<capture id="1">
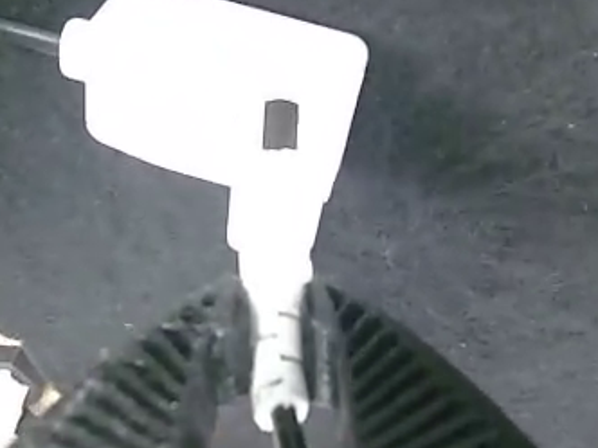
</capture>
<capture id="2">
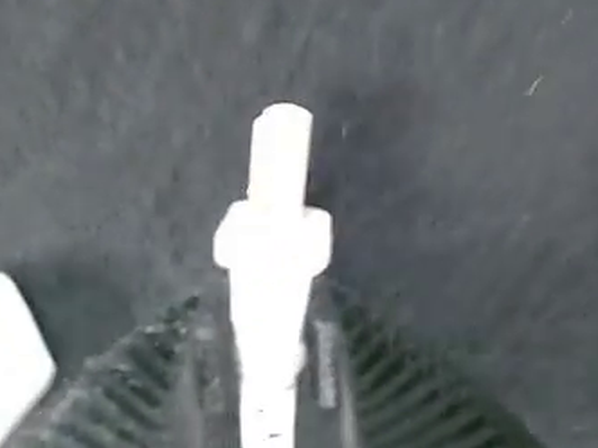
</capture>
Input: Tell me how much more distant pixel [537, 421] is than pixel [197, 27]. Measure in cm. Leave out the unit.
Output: 2
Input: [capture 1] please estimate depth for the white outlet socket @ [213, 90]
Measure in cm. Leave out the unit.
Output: 15
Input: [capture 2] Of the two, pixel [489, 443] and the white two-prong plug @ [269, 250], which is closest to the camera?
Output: pixel [489, 443]
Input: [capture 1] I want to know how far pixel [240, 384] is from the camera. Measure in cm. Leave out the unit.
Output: 13
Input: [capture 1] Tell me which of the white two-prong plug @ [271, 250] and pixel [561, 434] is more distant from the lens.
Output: pixel [561, 434]
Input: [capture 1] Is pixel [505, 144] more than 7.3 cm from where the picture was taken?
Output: yes
